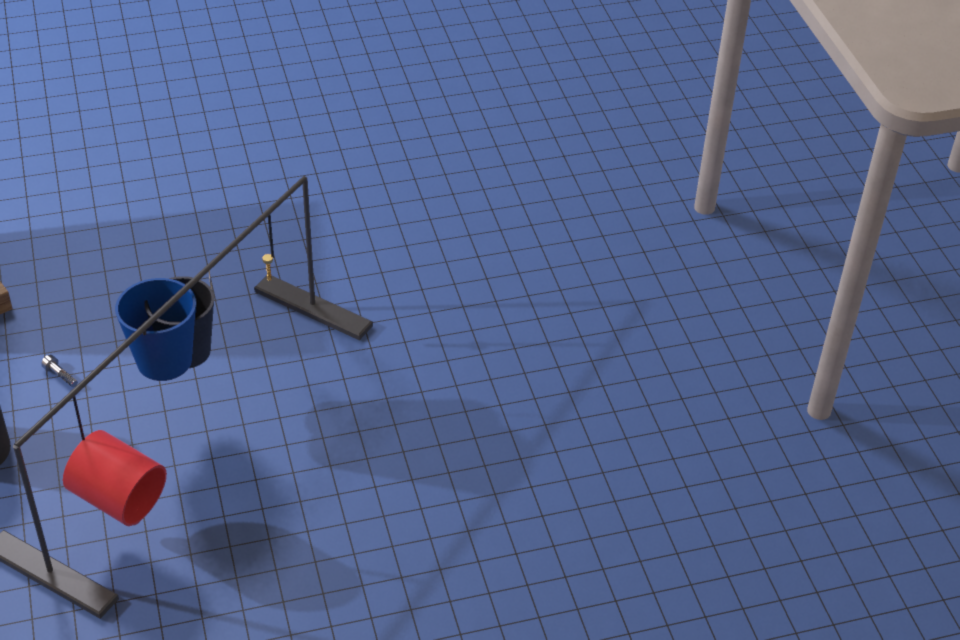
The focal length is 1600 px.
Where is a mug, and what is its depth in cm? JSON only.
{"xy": [114, 477], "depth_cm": 163.5}
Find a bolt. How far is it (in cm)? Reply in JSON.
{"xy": [53, 366], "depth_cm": 190.6}
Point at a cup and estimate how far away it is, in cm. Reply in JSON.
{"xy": [162, 345], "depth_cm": 170.0}
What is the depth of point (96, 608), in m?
1.667
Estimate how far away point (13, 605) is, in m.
1.681
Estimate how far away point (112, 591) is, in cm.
168.5
